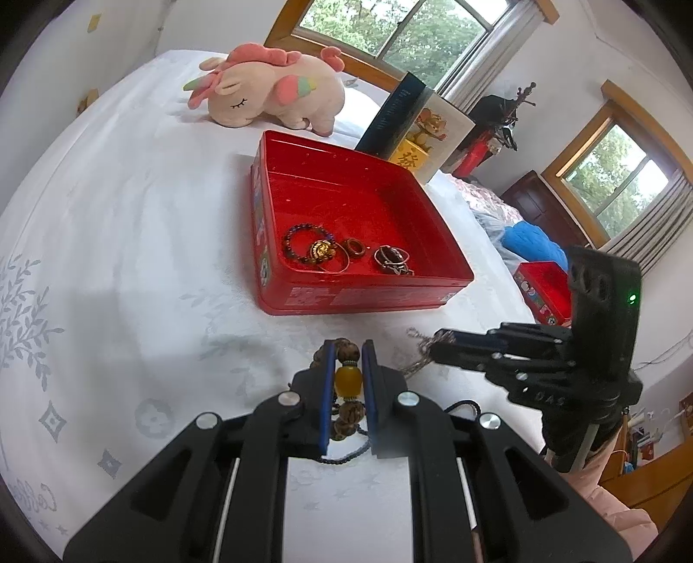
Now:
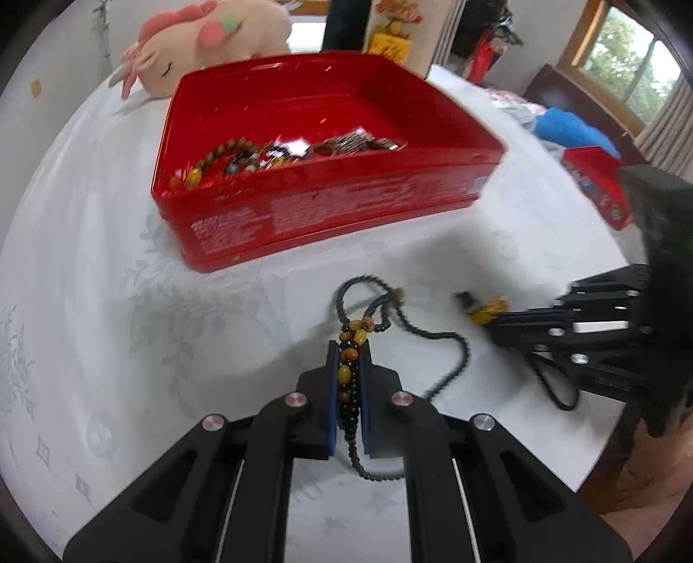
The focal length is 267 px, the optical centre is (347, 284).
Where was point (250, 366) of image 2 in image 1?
hidden
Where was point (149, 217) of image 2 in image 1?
[221, 250]
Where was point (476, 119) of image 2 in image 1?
[460, 250]
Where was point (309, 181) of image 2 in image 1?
[365, 283]
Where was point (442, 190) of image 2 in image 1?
[427, 298]
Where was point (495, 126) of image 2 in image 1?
[470, 240]
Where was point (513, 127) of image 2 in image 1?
[484, 241]
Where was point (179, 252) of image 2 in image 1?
[251, 292]
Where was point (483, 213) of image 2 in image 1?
[447, 314]
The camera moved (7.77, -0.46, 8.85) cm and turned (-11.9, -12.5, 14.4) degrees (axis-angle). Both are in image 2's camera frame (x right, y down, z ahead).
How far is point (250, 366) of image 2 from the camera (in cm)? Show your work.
In image 1: hidden, so can't triangulate
Depth ≈ 13.4 cm
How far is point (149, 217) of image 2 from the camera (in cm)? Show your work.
In image 1: (221, 250)
Lens distortion: too large to triangulate
Depth ≈ 16.6 cm
